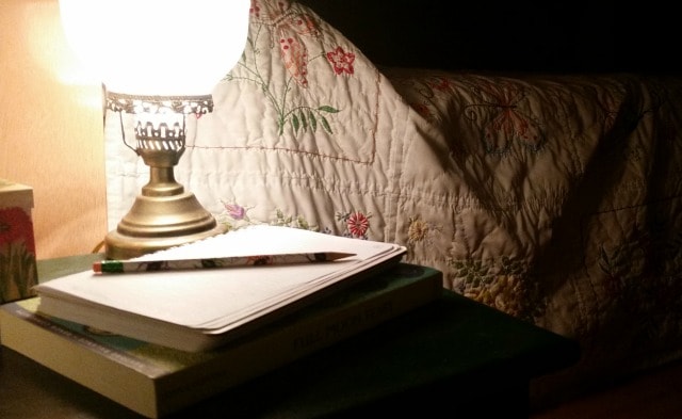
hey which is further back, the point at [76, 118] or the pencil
the point at [76, 118]
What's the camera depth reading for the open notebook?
about 70.8 cm
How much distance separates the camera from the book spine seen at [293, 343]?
about 69.9 cm
